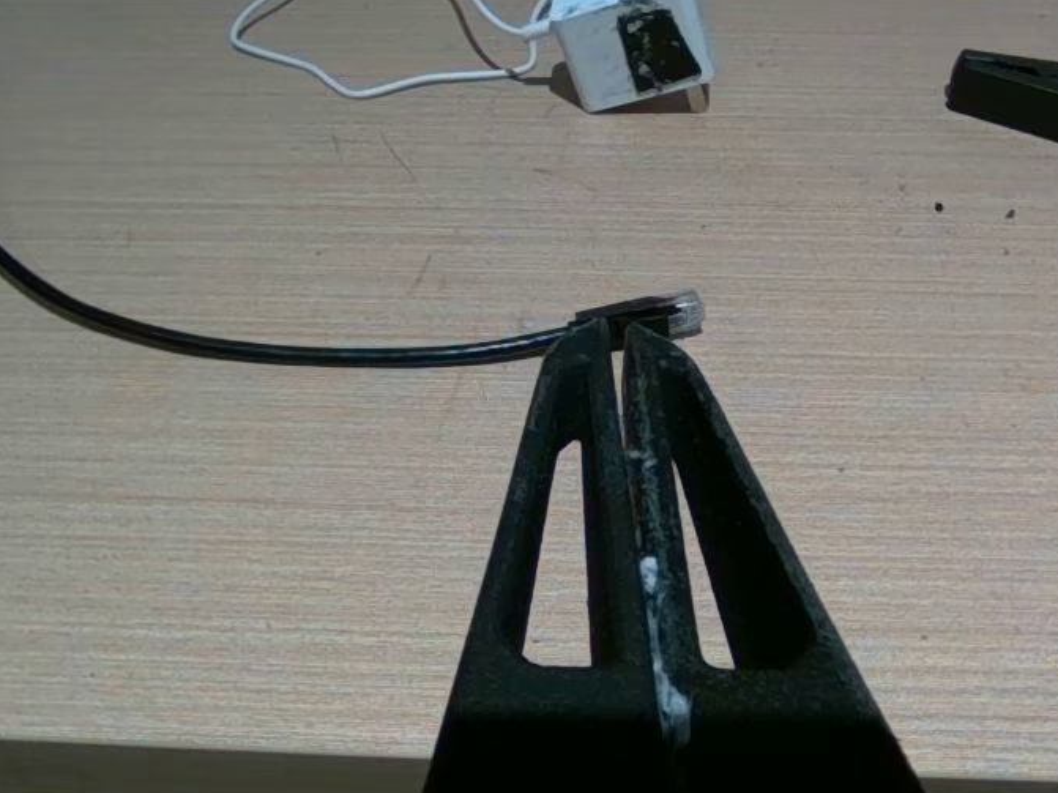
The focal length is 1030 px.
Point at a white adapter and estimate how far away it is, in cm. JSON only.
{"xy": [628, 14], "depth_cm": 43.0}
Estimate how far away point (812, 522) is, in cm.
31.1
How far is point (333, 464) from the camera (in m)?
0.324
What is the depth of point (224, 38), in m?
0.512
